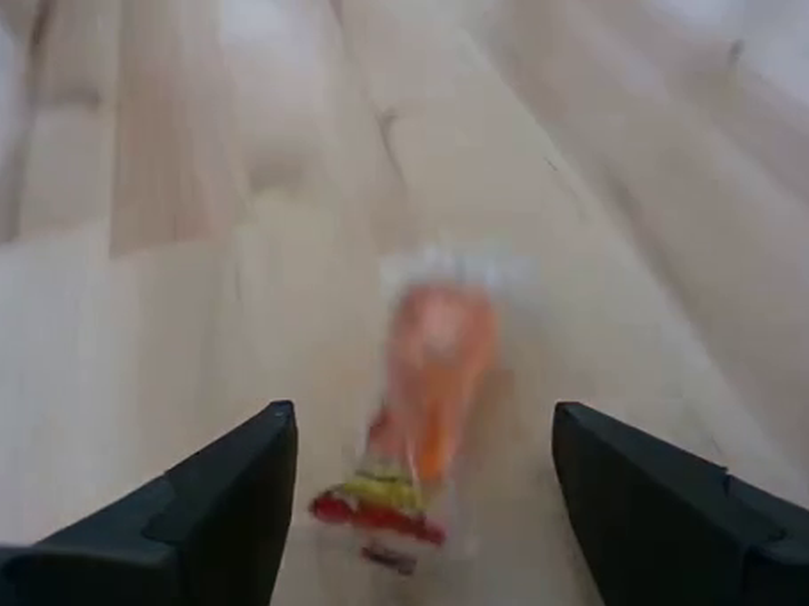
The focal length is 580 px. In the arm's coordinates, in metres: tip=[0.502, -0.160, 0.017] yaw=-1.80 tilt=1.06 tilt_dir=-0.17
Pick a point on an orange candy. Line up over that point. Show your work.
Orange candy: pixel (427, 413)
Going straight down, the gripper lands at: (428, 434)
Offset right in the picture ~ 0.000 m
Offset up in the picture ~ 0.005 m
Picture right, in the arm's axes = (cos(yaw), sin(yaw)) = (cos(-1.80), sin(-1.80)) = (-0.227, -0.974)
Picture up, in the arm's axes = (-sin(yaw), cos(yaw)) = (0.974, -0.227)
Move = offset right * picture right + offset up * picture up = 0.000 * (-0.227, -0.974) + 0.005 * (0.974, -0.227) = (0.005, -0.001) m
Target = tip + move = (0.502, -0.160) + (0.005, -0.001) = (0.507, -0.161) m
Length of the move = sqrt(0.005**2 + (-0.001)**2) = 0.005 m
Lined up before the move (within 0.02 m)? 0.005 < 0.02, so yes
